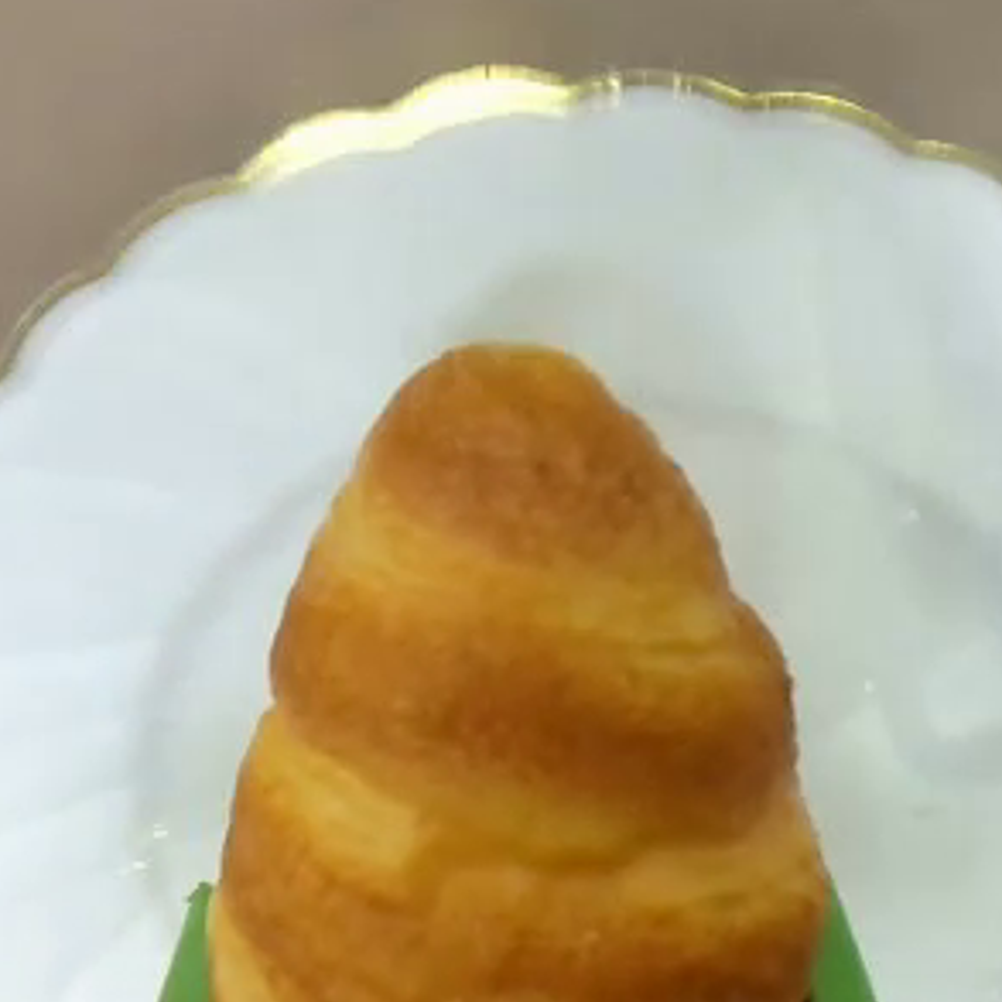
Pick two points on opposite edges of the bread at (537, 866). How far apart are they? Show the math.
True size ~ 5.4 cm
Opposite edges: (235, 808), (822, 922)
Size in pixels = sqrt((822 - 235)**2 + (922 - 808)**2) = 598 px
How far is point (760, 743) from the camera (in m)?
0.10
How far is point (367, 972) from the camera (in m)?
0.10
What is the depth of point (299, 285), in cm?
14.3
